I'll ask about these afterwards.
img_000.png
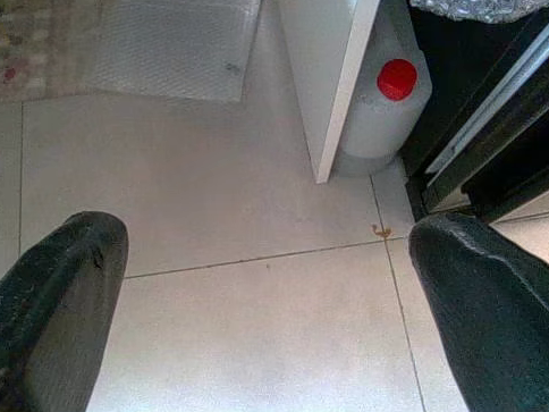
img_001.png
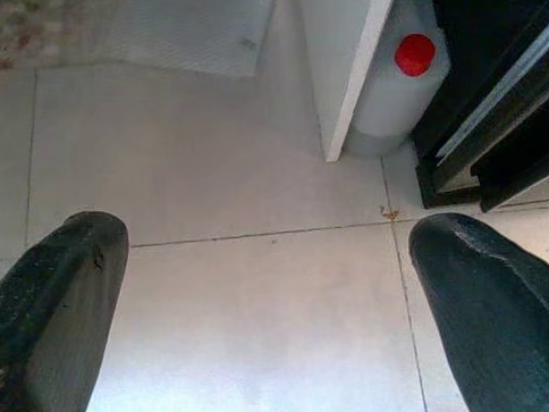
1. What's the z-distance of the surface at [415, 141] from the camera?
71.1 cm
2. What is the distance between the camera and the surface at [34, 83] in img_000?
78.5 cm
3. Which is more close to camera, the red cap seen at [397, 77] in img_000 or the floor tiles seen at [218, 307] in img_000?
The red cap
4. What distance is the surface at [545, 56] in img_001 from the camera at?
38.8 cm
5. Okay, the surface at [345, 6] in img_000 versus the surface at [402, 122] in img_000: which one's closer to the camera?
The surface at [345, 6] in img_000
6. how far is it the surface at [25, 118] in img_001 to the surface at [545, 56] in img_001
73.7 cm
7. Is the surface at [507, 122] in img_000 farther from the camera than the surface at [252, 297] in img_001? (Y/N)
N
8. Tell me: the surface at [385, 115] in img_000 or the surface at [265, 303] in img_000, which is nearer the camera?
The surface at [385, 115] in img_000
